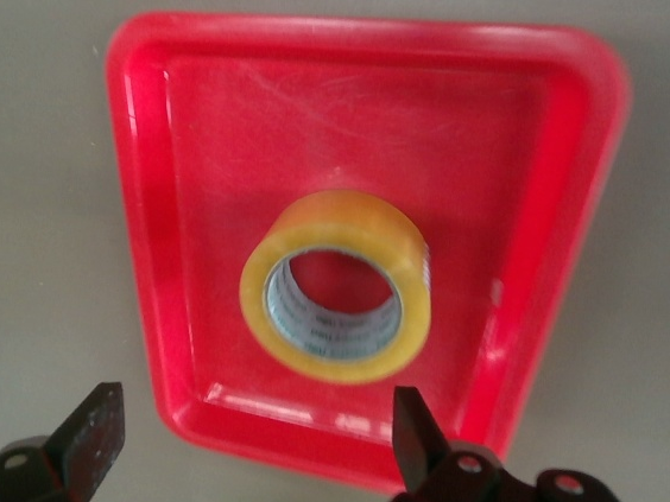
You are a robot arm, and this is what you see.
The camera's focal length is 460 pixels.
Real-world size, the red tray at (481,127) vs the tape: the larger one is the red tray.
Taking the tape as reference, the red tray at (481,127) appears on the right side in the photo.
the on-screen vertical direction for getting the tape to the red tray at (481,127) is up
